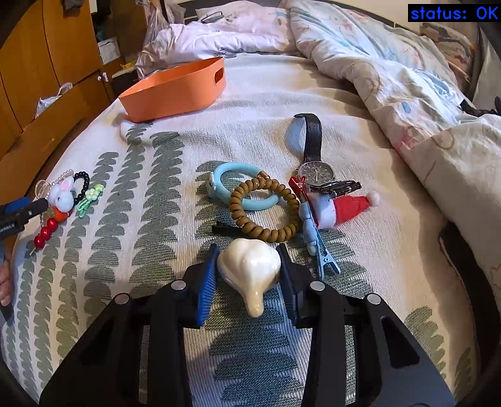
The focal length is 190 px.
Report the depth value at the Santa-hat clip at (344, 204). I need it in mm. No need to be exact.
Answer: 135 mm
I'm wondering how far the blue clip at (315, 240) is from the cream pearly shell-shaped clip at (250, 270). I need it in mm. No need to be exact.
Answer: 52 mm
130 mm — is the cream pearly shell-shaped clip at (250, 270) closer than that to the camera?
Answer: yes
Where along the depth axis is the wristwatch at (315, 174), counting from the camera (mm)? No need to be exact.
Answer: 180 mm
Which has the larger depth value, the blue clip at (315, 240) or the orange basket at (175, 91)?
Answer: the orange basket
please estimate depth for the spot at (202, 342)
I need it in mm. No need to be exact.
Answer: 88 mm
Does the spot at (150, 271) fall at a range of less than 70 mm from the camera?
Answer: no
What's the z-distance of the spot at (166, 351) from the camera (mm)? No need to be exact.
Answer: 43 mm
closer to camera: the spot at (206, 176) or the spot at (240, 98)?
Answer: the spot at (206, 176)
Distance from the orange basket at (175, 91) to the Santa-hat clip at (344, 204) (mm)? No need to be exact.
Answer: 275 mm
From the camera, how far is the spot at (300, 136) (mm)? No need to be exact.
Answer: 214 mm
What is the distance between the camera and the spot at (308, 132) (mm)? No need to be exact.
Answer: 188 mm
